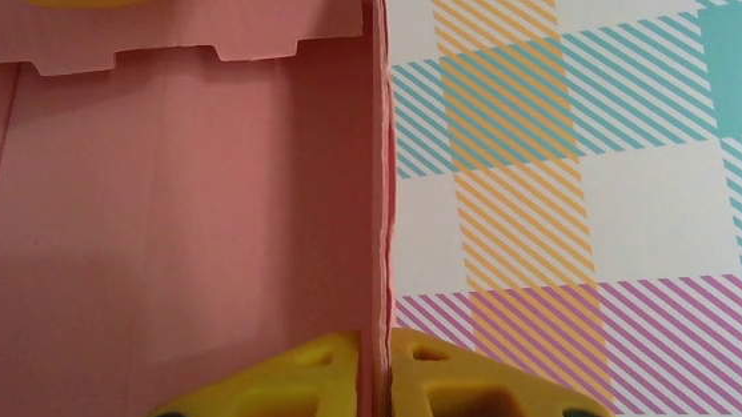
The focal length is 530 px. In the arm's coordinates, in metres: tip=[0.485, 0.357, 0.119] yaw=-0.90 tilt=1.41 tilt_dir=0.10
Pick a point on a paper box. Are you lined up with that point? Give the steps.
Paper box: at (184, 240)
Going straight down, the gripper lands at: (67, 375)
Offset right in the picture: about 0.000 m
Offset up in the picture: about 0.028 m
Picture right, in the arm's axes = (cos(yaw), sin(yaw)) = (cos(-0.90), sin(-0.90)) = (0.622, -0.783)
Picture up, in the arm's axes = (-sin(yaw), cos(yaw)) = (0.783, 0.622)
Move = offset right * picture right + offset up * picture up = 0.000 * (0.622, -0.783) + 0.028 * (0.783, 0.622) = (0.022, 0.017) m
Target = tip + move = (0.485, 0.357) + (0.022, 0.017) = (0.507, 0.374) m
Length of the move = sqrt(0.022^2 + 0.017^2) = 0.028 m
Lined up (within 0.02 m)? 0.028 >= 0.02, so no
